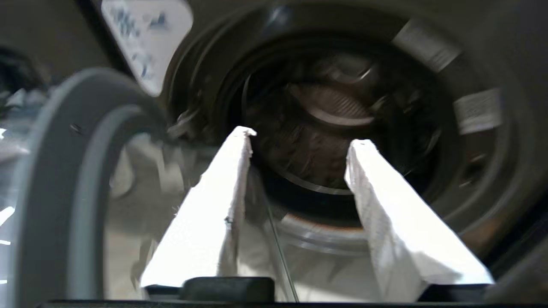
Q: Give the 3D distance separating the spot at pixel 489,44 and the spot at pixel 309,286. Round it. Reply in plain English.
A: I get 0.80 metres.
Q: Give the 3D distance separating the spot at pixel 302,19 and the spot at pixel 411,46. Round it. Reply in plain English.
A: I get 0.14 metres.
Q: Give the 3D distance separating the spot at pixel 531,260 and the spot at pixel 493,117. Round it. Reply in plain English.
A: I get 0.34 metres.
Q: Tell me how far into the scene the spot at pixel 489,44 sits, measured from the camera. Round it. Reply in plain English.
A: Close to 0.28 metres.
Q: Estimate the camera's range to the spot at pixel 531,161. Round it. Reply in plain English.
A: The camera is 0.37 metres from the spot at pixel 531,161.
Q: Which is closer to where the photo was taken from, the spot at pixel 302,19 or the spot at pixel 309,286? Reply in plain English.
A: The spot at pixel 302,19, I think.
